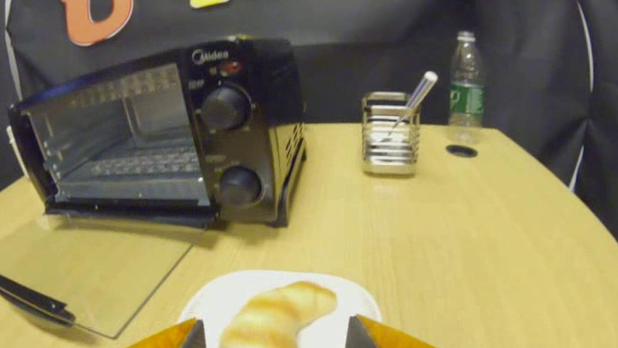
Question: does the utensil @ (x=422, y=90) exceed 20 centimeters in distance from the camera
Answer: Yes

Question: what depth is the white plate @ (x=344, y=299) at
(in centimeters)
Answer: 19.1 centimeters

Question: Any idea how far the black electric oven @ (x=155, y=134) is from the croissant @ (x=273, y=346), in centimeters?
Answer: 44.8 centimeters

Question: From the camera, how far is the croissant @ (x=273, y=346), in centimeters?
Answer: 12.6 centimeters

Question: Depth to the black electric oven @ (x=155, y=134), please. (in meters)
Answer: 0.461 meters

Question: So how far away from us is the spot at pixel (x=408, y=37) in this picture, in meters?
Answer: 0.609 meters

